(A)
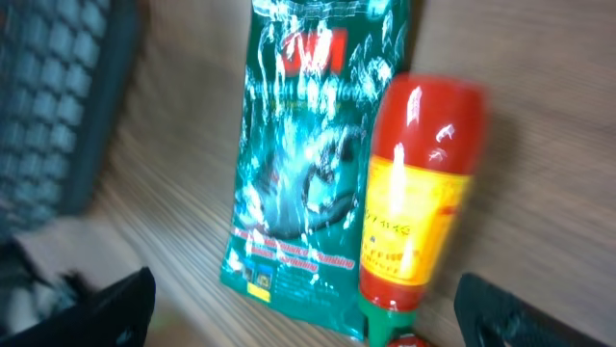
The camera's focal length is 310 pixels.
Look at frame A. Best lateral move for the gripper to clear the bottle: left.
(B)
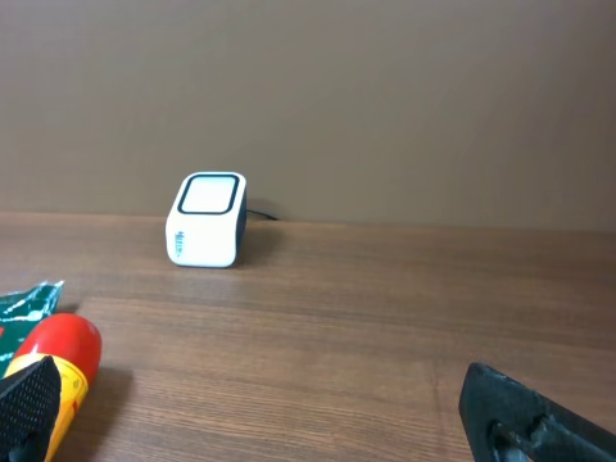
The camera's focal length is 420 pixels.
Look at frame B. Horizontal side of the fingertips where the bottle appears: left
